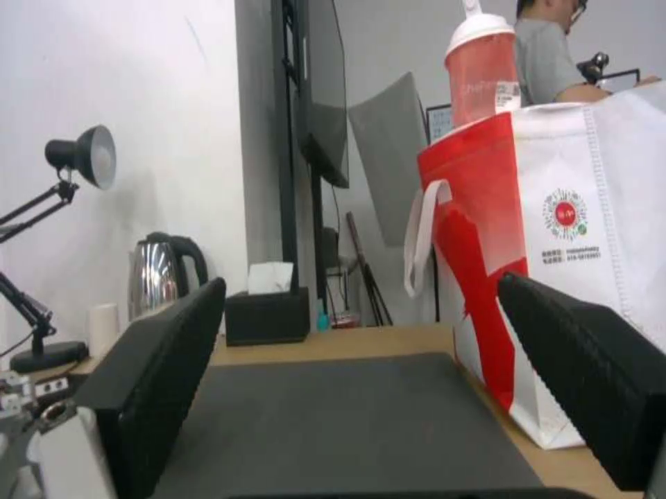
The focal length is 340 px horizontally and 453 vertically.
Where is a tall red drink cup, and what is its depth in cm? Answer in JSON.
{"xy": [482, 68], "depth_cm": 42.5}
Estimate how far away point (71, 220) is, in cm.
104.8
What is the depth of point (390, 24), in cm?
295.1
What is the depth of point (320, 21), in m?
1.068
